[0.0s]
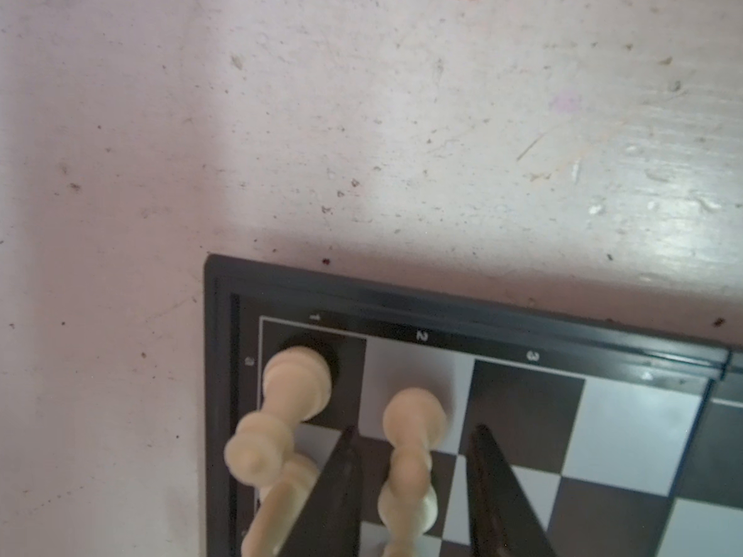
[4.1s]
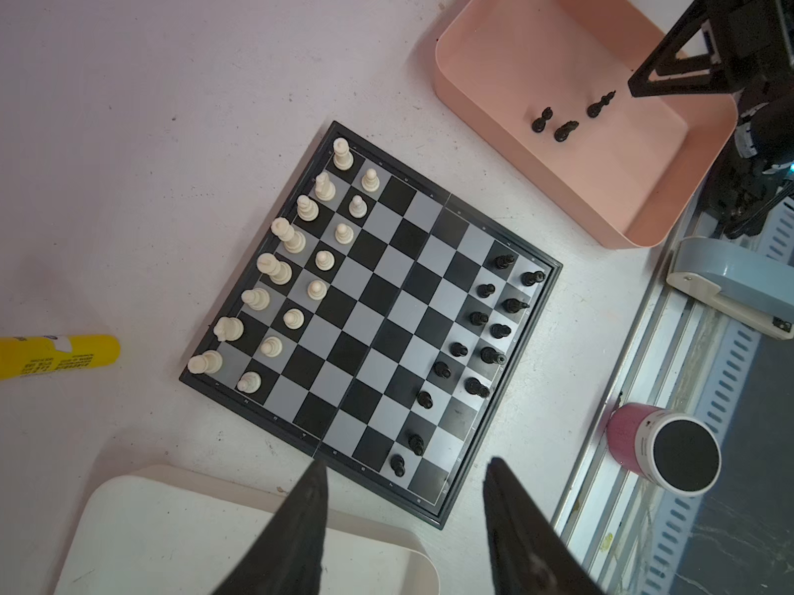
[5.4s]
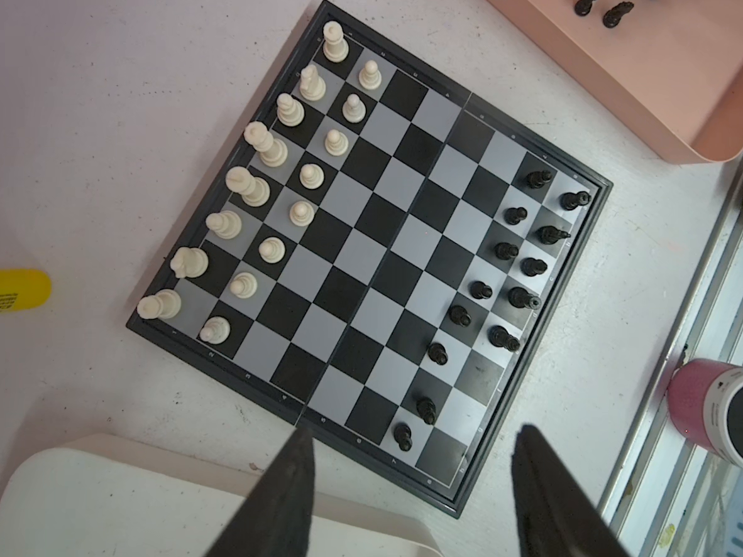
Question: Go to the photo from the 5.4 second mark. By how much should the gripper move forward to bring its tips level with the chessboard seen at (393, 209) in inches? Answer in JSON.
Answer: {"value_in": 8.1}

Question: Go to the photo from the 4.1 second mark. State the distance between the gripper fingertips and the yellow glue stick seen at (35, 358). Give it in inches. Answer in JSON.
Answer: {"value_in": 10.4}

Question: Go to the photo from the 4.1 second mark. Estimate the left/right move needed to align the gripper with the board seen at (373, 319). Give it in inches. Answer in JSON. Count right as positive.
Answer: {"right_in": -0.9}

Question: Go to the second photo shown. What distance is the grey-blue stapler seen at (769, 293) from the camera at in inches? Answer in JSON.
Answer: {"value_in": 11.6}

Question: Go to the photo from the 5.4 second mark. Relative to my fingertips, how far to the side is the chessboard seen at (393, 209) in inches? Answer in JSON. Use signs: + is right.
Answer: {"right_in": -0.3}

